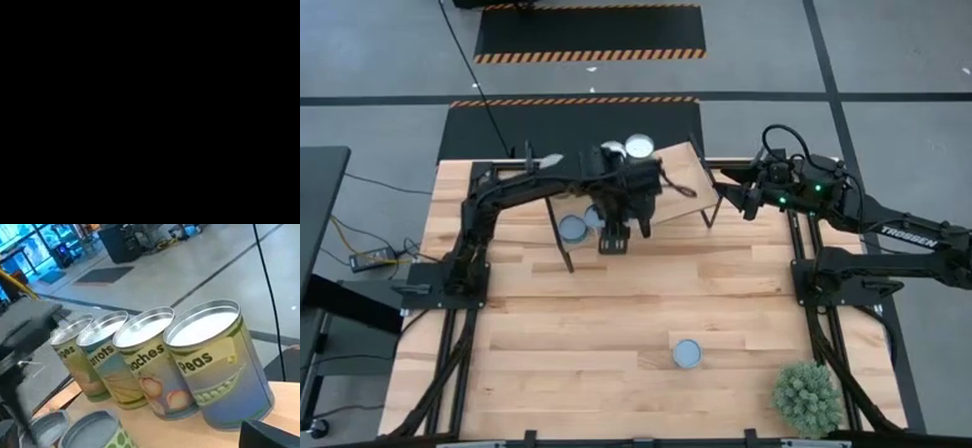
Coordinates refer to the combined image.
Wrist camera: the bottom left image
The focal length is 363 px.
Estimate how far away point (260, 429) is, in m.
0.099
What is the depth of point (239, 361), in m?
0.293
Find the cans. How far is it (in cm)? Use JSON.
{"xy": [215, 369], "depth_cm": 29.4}
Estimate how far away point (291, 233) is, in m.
3.208
